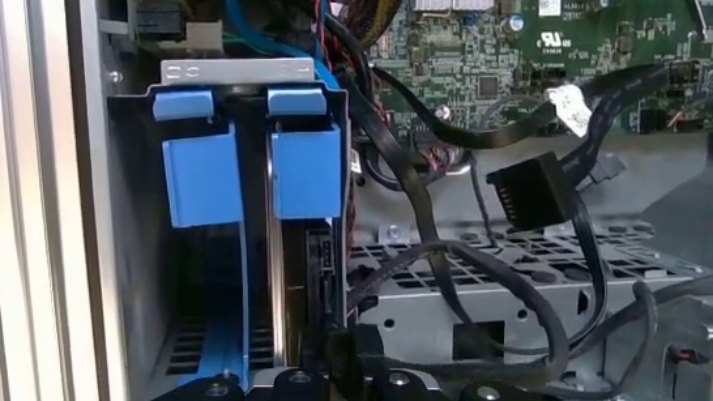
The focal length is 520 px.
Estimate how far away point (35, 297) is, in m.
0.312
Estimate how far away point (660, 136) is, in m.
0.315
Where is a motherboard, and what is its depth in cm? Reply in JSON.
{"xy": [554, 26], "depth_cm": 29.2}
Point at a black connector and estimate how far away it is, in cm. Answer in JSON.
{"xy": [534, 190], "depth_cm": 10.3}
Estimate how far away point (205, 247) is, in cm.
29.7
